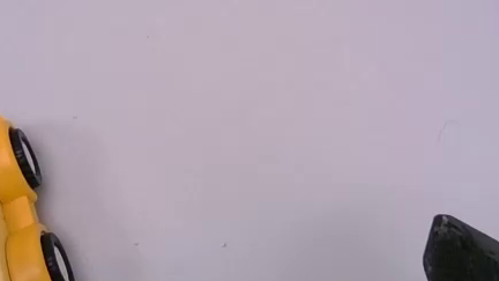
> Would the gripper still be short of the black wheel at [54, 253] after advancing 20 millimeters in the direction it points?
yes
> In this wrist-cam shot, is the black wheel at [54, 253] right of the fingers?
no
